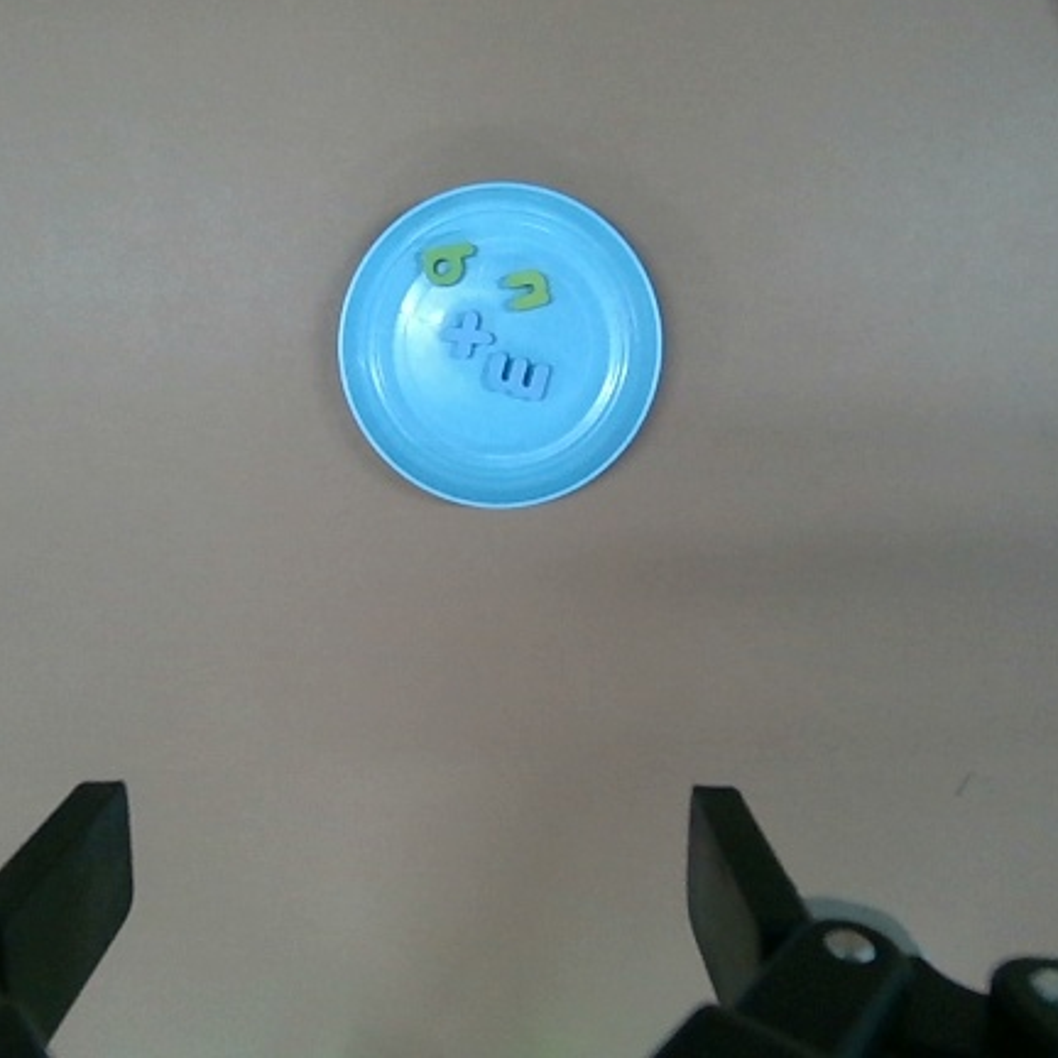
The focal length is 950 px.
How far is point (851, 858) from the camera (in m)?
0.660
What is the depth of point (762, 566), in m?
0.629
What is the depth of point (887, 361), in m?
0.607
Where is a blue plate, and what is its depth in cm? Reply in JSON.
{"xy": [500, 322], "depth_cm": 60.1}
